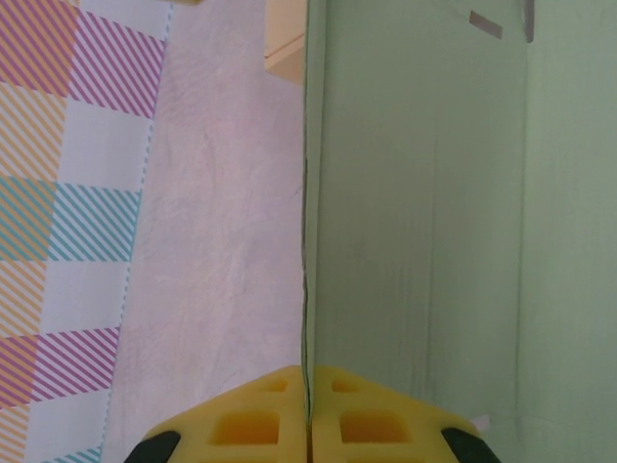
### the depth at the spot at pixel (422,449)?
A. 0.058 m B. 0.027 m
A.

### the depth at the spot at pixel (525,391)?
A. 0.232 m B. 0.109 m C. 0.340 m D. 0.159 m
D.

### the depth at the spot at pixel (568,221)?
A. 0.322 m B. 0.036 m C. 0.155 m D. 0.075 m
C.

### the depth at the spot at pixel (7,164)?
A. 0.389 m B. 0.596 m
A.

